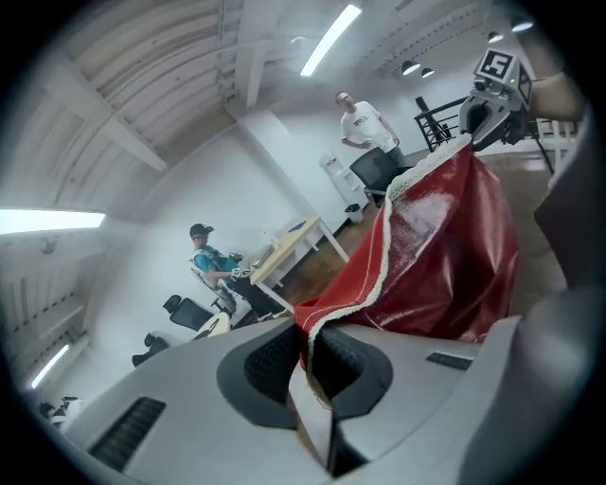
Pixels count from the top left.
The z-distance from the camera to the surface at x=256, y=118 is 1.75 m.
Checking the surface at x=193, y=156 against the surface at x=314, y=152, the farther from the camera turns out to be the surface at x=314, y=152.
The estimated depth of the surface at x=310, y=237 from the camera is 2.56 m.
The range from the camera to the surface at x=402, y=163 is 1.42 m.
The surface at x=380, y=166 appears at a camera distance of 1.41 m.
